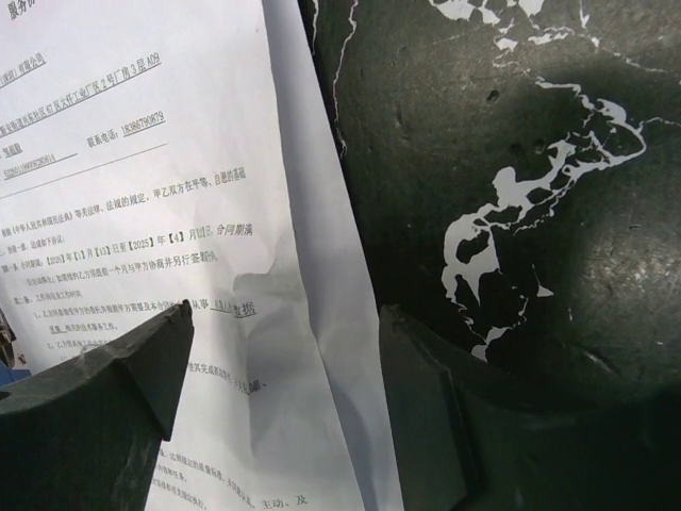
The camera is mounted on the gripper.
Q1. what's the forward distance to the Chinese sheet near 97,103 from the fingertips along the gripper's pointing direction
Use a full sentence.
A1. The approach-axis offset between the TCP and the Chinese sheet near 97,103 is 8.3 centimeters.

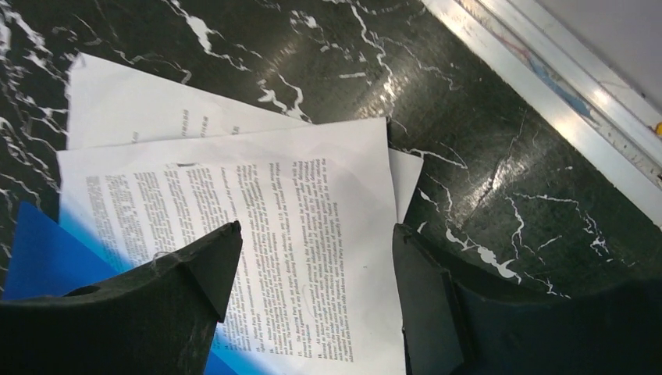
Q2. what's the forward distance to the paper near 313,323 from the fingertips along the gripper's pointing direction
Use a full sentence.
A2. The approach-axis offset between the TCP and the paper near 313,323 is 1.0 centimeters.

